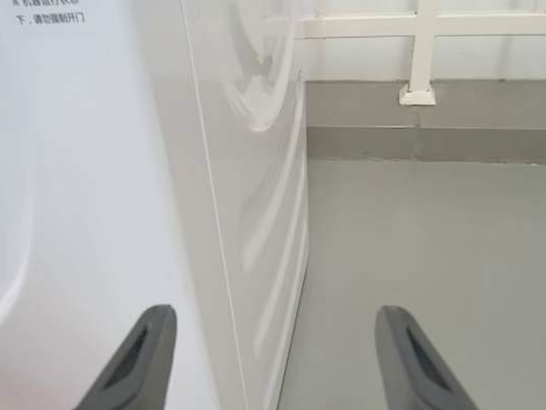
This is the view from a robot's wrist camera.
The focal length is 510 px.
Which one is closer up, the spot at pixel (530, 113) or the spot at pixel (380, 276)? The spot at pixel (380, 276)
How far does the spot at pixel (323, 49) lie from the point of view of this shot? 48.2 inches
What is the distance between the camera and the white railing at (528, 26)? 41.7 inches
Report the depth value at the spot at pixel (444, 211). 36.5 inches
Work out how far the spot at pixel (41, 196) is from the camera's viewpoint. 10.0 inches
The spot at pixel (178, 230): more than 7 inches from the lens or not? Yes
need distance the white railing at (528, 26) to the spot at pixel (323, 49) 16.6 inches
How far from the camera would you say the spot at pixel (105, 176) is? 9.5 inches
